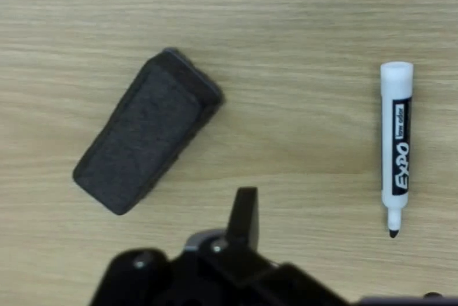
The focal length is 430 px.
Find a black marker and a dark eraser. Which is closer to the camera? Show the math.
Black marker: at (396, 136), depth ≈ 25.2 cm
Dark eraser: at (149, 132), depth ≈ 28.1 cm
Depths: 25.2 < 28.1
Answer: black marker
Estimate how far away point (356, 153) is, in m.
0.283
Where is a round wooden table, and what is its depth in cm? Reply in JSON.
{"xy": [288, 8], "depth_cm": 25.6}
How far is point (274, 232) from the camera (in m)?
0.325
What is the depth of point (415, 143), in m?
0.271
